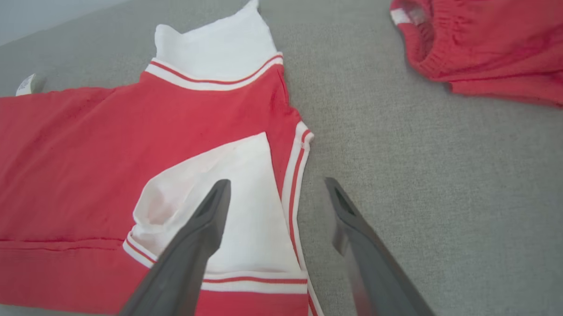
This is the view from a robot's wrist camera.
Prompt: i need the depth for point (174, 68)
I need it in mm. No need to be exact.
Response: 255

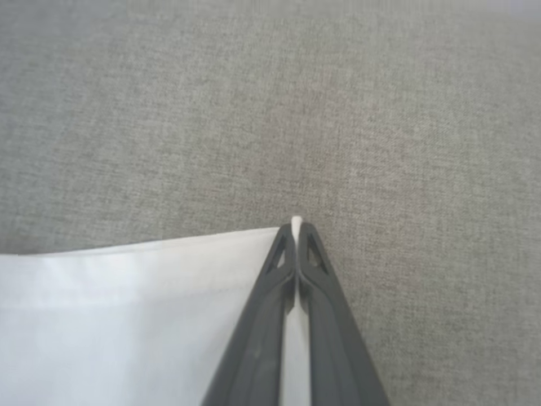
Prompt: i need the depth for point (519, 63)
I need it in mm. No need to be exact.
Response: 123

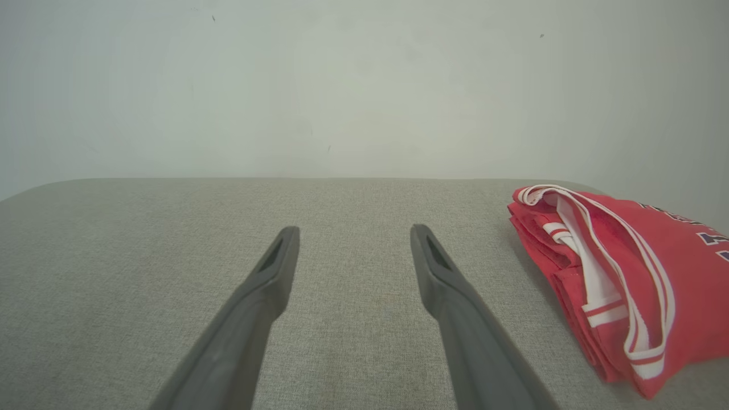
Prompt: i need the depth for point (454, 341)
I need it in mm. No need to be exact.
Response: 73

